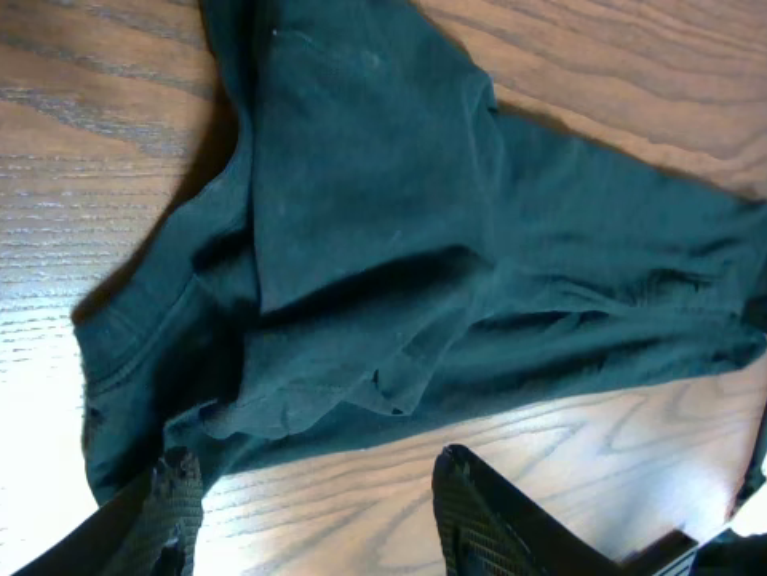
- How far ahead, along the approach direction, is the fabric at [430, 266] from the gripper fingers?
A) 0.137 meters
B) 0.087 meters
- A) 0.137 meters
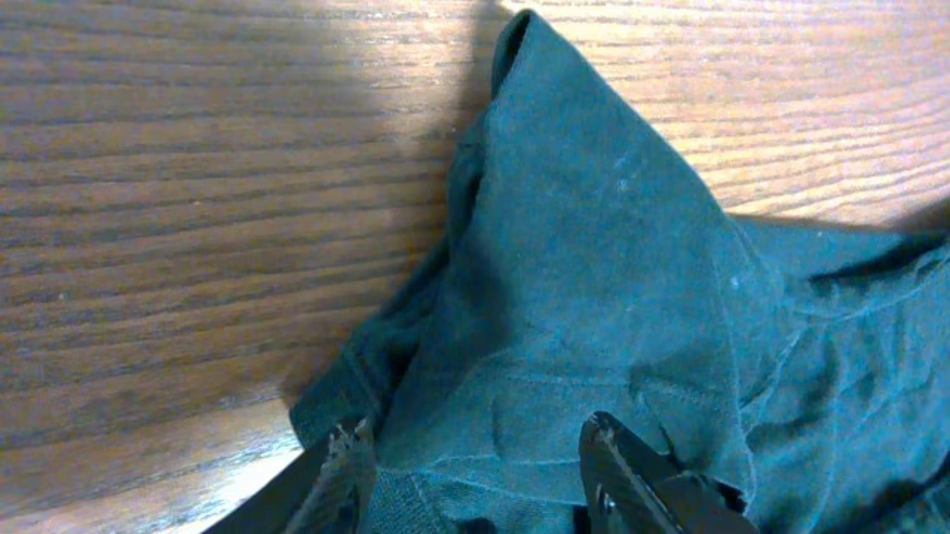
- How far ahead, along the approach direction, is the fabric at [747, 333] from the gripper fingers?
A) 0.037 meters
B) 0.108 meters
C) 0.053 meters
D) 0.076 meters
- D) 0.076 meters
